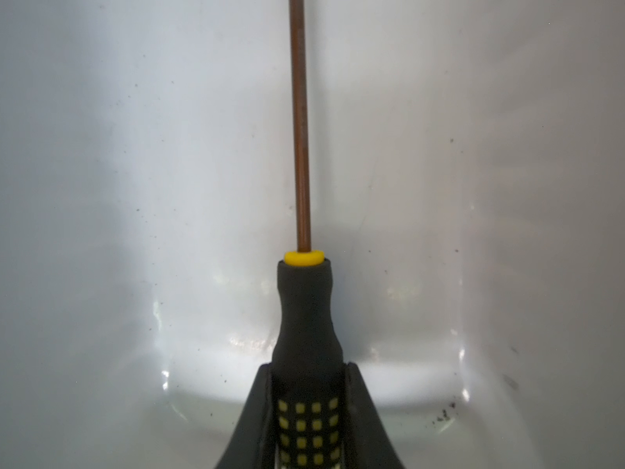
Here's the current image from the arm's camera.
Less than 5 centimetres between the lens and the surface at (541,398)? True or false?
false
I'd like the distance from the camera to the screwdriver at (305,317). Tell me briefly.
9 centimetres or so.
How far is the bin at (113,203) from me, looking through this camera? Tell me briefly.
It's roughly 10 centimetres from the lens.
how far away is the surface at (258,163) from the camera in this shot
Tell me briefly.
Estimated at 10 centimetres.
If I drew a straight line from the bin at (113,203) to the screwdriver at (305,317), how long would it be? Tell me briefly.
They're about 8 centimetres apart.
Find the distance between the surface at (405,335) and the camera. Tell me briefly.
About 11 centimetres from the camera.
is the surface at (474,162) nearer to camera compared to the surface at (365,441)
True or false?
false
